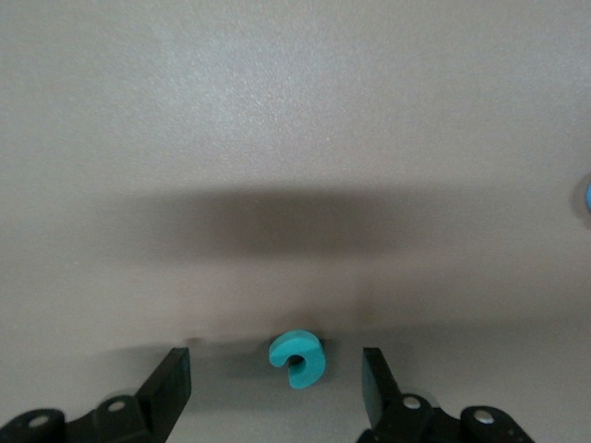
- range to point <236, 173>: 5.7 in
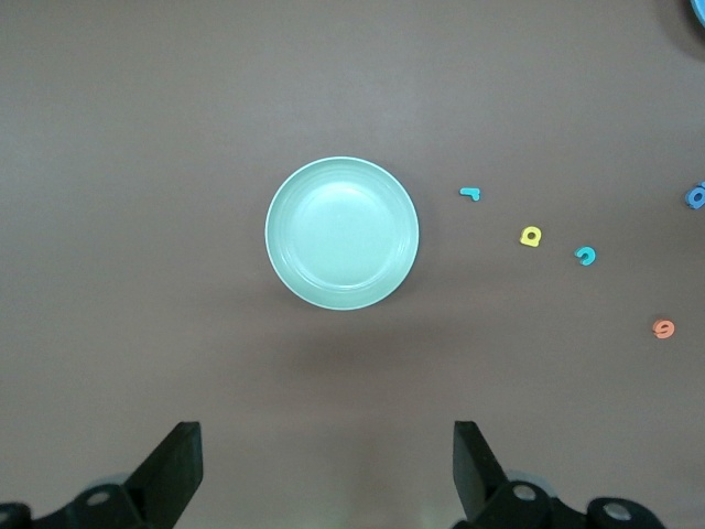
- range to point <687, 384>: 23.8 in
